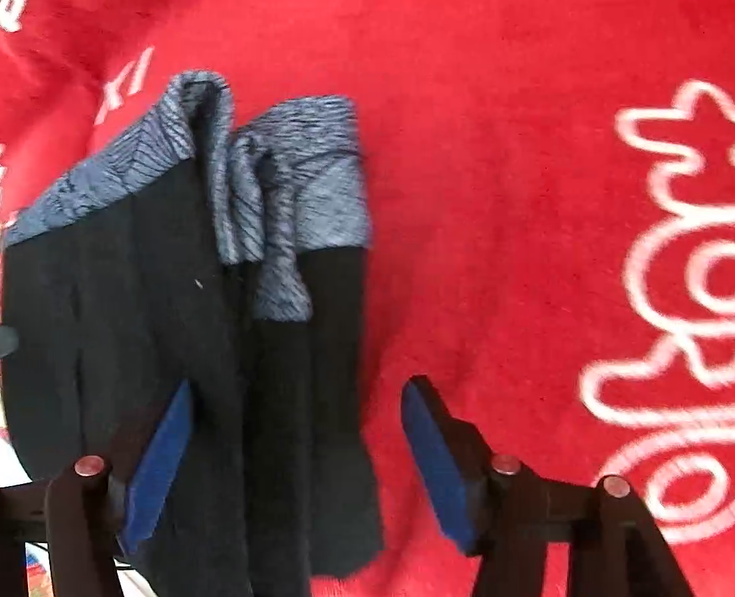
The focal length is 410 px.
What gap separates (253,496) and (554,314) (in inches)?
4.50

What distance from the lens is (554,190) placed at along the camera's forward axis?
136mm

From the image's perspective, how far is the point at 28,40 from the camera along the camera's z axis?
0.22 meters

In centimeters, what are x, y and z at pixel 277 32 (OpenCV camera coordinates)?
(-4.7, -15.5, 19.8)

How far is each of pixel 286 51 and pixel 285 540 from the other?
0.752ft

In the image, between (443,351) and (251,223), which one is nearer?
(251,223)

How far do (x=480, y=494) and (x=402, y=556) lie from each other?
0.356 feet

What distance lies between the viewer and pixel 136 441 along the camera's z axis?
0.08 meters

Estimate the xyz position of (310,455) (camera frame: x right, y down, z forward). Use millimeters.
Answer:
(-15, 45, 109)

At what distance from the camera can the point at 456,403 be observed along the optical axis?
14.7cm

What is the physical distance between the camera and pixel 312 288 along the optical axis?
0.11m

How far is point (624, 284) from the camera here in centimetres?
12.4

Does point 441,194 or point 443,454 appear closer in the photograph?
point 443,454

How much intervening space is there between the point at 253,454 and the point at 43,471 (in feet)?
0.63

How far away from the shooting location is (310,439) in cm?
10.9

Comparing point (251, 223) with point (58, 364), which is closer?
point (251, 223)

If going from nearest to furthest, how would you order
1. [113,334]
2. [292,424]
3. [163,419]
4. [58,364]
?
[163,419] → [292,424] → [113,334] → [58,364]

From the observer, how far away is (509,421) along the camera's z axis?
139 millimetres

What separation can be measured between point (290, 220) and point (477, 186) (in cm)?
7.6

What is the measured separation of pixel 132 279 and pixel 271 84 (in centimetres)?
13.8

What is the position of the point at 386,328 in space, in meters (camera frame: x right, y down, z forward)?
(0.007, 0.012, 0.160)

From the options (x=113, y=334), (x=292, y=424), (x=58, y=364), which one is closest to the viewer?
(x=292, y=424)

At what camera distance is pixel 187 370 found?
108mm
